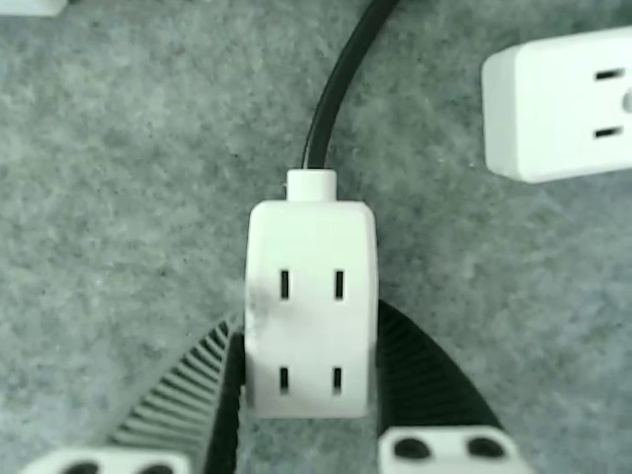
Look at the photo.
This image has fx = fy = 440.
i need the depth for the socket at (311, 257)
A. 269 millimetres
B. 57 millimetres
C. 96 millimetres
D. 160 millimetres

C. 96 millimetres

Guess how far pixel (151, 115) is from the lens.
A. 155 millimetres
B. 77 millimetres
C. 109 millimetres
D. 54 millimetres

C. 109 millimetres

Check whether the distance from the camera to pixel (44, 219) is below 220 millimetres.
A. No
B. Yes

B. Yes

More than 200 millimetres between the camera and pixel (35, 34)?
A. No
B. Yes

A. No

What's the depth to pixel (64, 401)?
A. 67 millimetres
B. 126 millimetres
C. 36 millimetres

B. 126 millimetres

